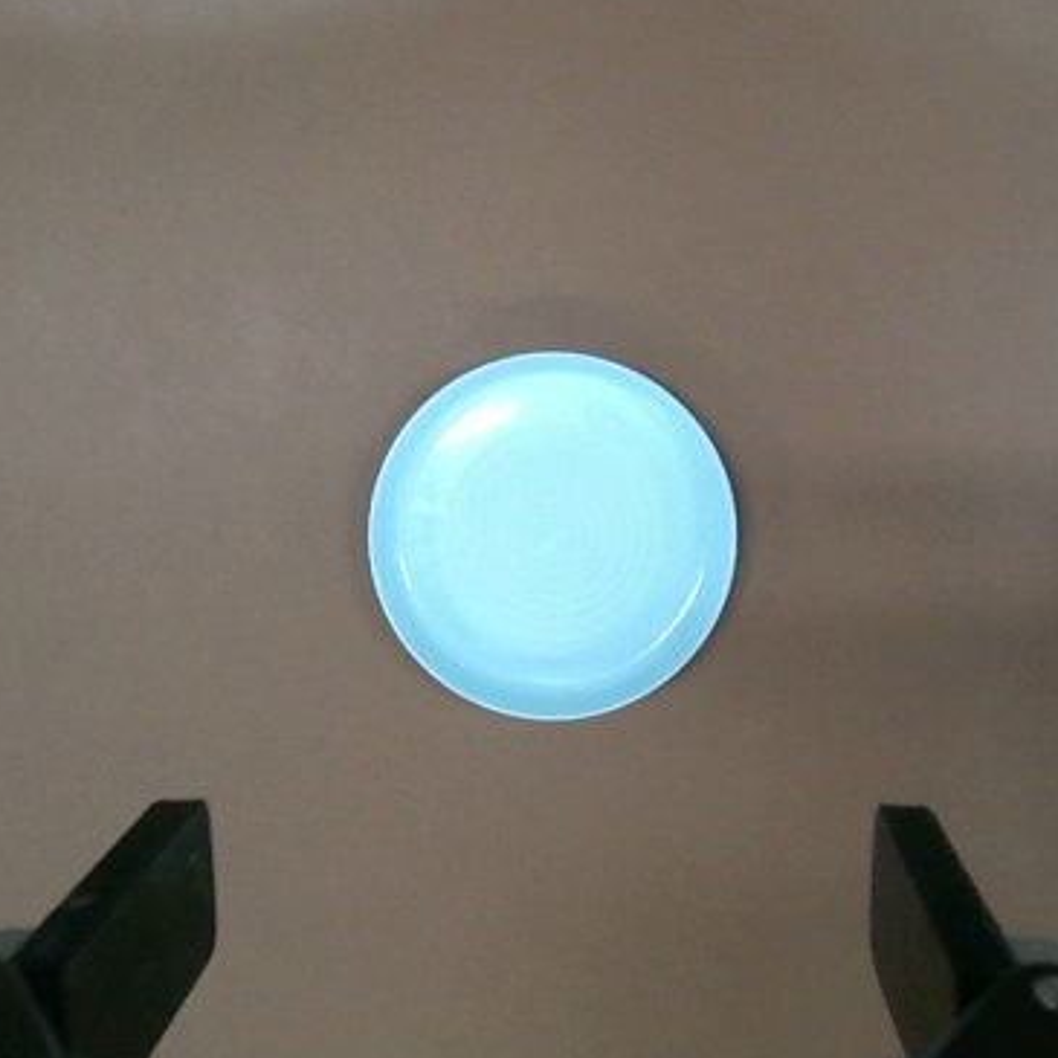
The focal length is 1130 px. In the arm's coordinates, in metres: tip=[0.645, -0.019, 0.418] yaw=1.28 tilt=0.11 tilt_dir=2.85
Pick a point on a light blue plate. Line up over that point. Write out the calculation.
Light blue plate: at (555, 520)
Spot straight below the gripper: (594, 579)
Offset right in the image ≈ -0.020 m
Offset up in the image ≈ 0.032 m
Image right, in the arm's axes = (cos(yaw), sin(yaw)) = (cos(1.28), sin(1.28)) = (0.287, 0.958)
Image up, in the arm's axes = (-sin(yaw), cos(yaw)) = (-0.958, 0.287)
Move = offset right * image right + offset up * image up = -0.020 * (0.287, 0.958) + 0.032 * (-0.958, 0.287) = (-0.036, -0.010) m
Target = tip + move = (0.645, -0.019) + (-0.036, -0.010) = (0.609, -0.029) m
Distance to move = sqrt((-0.036)^2 + (-0.010)^2) = 0.037 m
Lined up before moving (within 0.02 m)? 0.037 >= 0.02, so no
